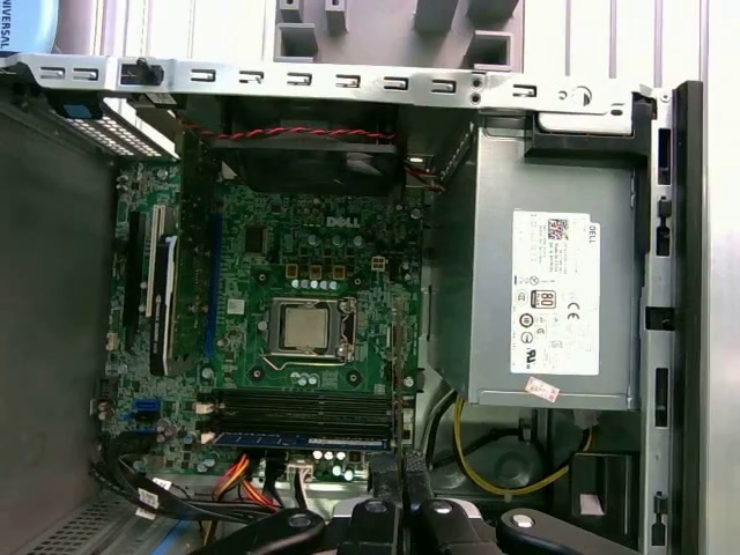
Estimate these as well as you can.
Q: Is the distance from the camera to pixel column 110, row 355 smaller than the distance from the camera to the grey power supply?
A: no
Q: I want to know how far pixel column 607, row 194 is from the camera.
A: 8.7 inches
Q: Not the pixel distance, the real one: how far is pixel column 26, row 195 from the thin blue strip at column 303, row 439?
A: 9.5 inches
